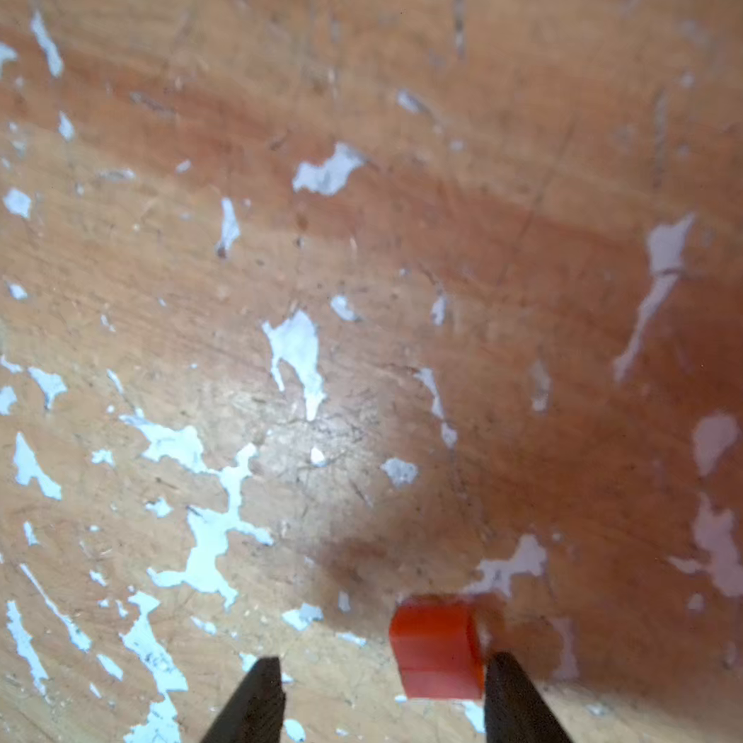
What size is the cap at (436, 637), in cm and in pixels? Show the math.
True size ≈ 2.1 cm
Edges: (436, 597), (436, 700)
Apparent size = 700 - 597 = 103 px
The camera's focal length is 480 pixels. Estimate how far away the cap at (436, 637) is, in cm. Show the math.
Depth = focal length × true size / apparent size = 480 × 2.1 / 103 = 9.8 cm
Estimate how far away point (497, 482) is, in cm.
8.6
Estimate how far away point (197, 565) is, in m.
0.11
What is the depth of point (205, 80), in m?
0.08
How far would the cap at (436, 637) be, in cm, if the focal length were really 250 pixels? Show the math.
Depth = focal length × true size / apparent size = 250 × 2.1 / 103 = 5.1 cm
